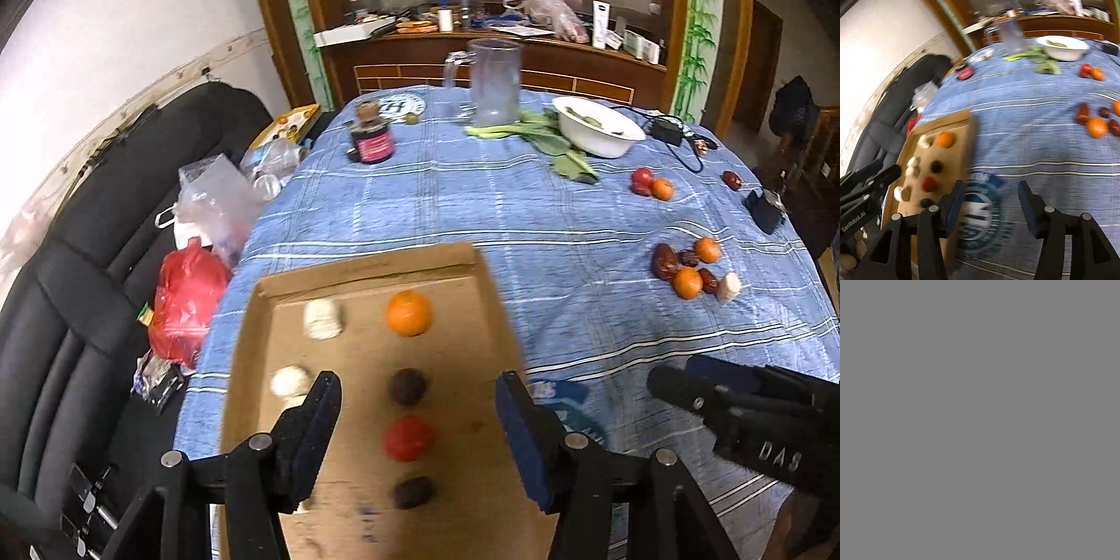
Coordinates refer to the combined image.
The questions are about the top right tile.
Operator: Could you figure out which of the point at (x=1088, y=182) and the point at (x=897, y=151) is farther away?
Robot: point at (x=897, y=151)
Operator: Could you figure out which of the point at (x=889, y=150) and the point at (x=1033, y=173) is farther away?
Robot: point at (x=889, y=150)
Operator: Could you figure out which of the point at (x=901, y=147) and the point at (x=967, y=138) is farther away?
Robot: point at (x=901, y=147)
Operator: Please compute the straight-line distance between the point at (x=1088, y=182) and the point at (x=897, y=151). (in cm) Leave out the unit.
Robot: 115.8
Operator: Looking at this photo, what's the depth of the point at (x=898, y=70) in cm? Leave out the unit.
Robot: 101.8
